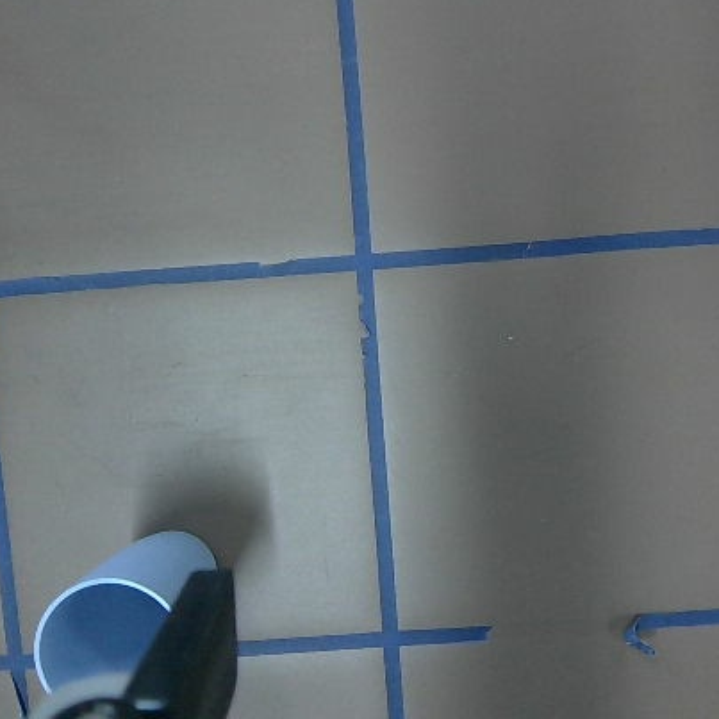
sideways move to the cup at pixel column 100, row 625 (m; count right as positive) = -0.193
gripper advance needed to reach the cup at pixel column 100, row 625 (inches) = 11.6
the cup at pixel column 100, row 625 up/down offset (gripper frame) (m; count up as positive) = -0.164
